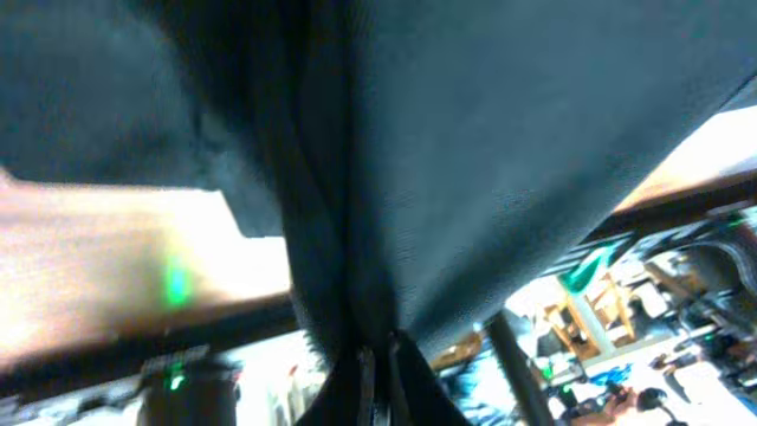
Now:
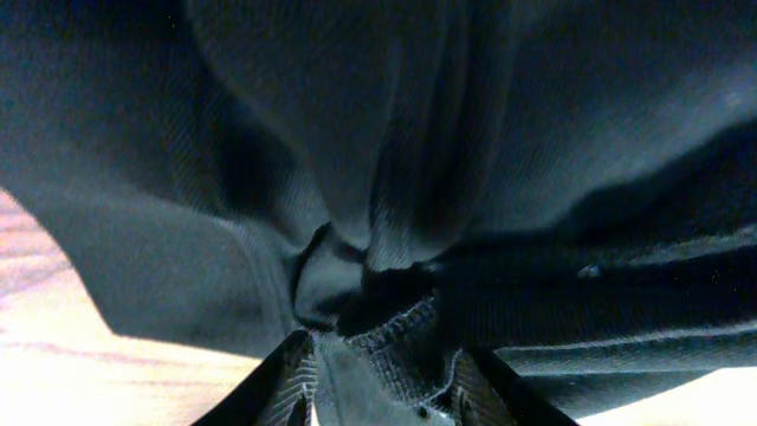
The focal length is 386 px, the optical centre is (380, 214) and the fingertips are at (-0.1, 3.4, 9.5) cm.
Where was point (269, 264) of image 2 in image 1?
[172, 97]
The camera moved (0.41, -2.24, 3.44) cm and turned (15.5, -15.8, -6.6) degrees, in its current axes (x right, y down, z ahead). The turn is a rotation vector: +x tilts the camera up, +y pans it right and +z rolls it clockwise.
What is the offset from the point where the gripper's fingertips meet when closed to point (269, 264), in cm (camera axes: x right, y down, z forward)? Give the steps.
Match in image 1: (172, 97)
Lens distortion: small
Without the rotation = (172, 97) rotated by (-15.5, 15.8, 6.6) degrees = (307, 197)
Disparity in y = 197 - 264 = -67 px
Pixels from centre = 197 - 214 = -17 px
Depth = (focal length * move down - pixels from centre * move ahead) / disparity = (386 * (-2.24) - (-17) * 3.44) / (-67) = (-864.64 - (-58.48)) / (-67) = -806.16 / (-67) = 12.0 cm
Right of the camera = (x - centre x) * depth / focal length = (269 - 380) * 12.0 / 386 = -3.5 cm
Down from the camera = (y - centre y) * depth / focal length = (264 - 214) * 12.0 / 386 = 1.6 cm
From the fingertips = (right, down, depth) - fingertips = (-3.5, 1.6, 12.0) - (-0.1, 3.4, 9.5) = (-3.4, -1.8, 2.5) cm
Between the fingers? no
